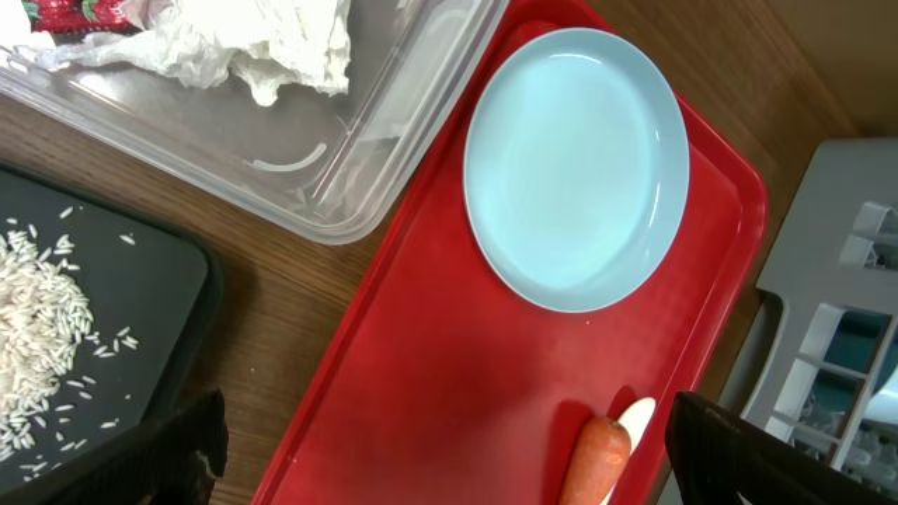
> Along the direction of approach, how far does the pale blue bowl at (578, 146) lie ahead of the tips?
24.7 centimeters.
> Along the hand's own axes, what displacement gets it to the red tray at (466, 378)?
1.2 centimeters to the right, 13.8 centimeters down and 16.8 centimeters forward.
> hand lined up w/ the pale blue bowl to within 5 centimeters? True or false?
False.
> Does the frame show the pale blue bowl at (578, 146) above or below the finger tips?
Above.
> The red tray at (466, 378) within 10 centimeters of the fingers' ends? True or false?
False.
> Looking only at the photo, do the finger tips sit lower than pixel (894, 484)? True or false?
False.
